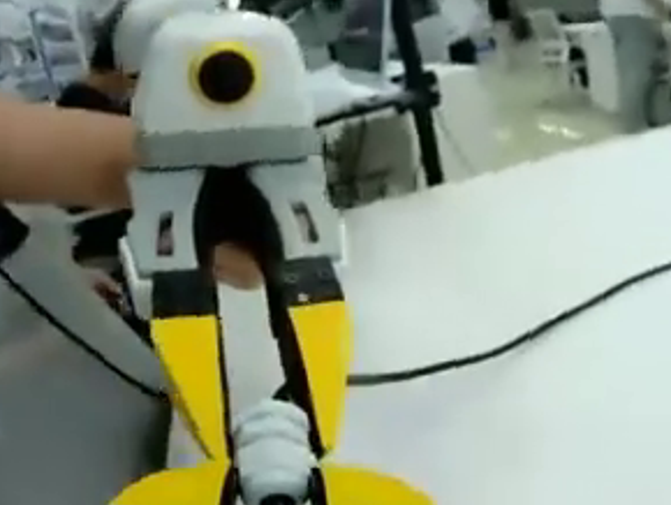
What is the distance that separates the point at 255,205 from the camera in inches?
8.31

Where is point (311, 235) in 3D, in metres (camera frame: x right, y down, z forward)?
(-0.009, -0.007, 0.193)

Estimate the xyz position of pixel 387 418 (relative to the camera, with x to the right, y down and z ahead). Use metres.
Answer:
(0.039, 0.114, 0.326)

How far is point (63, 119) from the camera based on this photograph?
10.76 inches

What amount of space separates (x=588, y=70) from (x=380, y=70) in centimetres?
435.2

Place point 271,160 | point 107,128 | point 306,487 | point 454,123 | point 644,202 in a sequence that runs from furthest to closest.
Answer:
point 454,123, point 644,202, point 107,128, point 271,160, point 306,487

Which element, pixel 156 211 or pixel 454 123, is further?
pixel 454 123

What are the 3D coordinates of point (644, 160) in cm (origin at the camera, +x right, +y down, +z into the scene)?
(51.4, -13.8, 68.0)

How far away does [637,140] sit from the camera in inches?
30.69

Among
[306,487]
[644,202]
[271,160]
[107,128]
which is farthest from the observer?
[644,202]

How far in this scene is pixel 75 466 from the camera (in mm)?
245

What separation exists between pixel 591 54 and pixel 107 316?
4.720m

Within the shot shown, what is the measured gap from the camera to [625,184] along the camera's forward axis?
0.612 meters

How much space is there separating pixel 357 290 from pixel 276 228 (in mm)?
305

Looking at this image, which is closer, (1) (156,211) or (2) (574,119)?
(1) (156,211)

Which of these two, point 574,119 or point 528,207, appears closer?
point 528,207

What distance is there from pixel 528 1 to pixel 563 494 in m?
6.191

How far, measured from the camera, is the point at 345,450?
0.303 meters

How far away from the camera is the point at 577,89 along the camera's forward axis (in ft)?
14.512

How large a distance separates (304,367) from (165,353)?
0.043 meters

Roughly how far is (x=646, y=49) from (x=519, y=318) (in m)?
3.870

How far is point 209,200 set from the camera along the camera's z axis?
0.660 feet

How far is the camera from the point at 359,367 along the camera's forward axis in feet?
1.255
